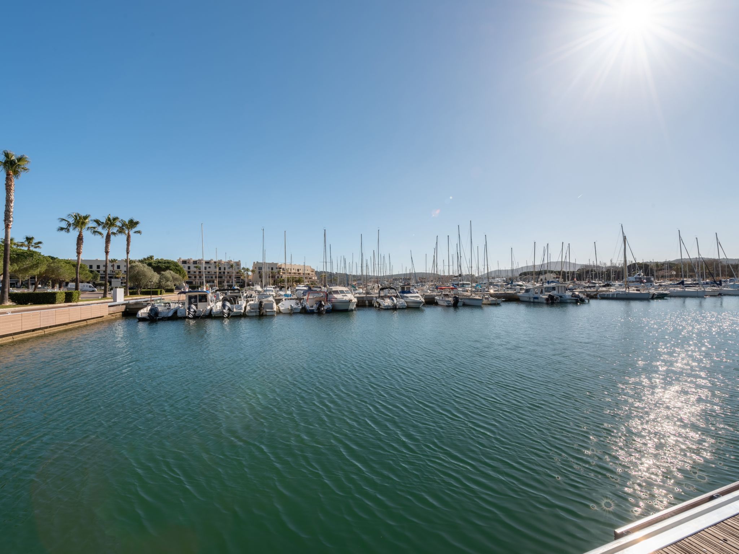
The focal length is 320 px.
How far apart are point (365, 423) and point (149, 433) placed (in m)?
6.54

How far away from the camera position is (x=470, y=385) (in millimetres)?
13945

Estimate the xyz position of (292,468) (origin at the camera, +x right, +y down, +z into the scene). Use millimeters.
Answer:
(-1922, 4753, 7988)

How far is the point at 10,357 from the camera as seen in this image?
18.8 meters

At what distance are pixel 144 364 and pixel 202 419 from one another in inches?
387

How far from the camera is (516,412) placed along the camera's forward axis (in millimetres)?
11102

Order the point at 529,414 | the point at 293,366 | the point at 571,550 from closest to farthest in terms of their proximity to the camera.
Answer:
the point at 571,550
the point at 529,414
the point at 293,366

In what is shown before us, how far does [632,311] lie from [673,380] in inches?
1481

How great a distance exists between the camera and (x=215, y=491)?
712 centimetres

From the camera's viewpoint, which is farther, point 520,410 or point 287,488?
point 520,410

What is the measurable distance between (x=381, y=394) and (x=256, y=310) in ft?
102

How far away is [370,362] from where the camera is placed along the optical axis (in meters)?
18.4

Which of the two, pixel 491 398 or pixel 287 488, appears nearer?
pixel 287 488

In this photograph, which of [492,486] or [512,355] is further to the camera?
[512,355]

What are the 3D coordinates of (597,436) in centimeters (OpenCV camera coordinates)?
(662, 465, 935)

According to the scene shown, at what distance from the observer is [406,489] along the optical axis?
23.4 feet

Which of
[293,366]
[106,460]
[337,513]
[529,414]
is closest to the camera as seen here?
[337,513]

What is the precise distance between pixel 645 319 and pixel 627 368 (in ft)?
89.6

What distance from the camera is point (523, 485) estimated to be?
23.6ft

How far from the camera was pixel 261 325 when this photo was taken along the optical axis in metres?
33.5

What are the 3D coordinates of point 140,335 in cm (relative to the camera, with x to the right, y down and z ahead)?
(-1912, 493, 2688)

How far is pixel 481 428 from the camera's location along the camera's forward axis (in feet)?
32.6

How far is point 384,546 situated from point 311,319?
3395 centimetres
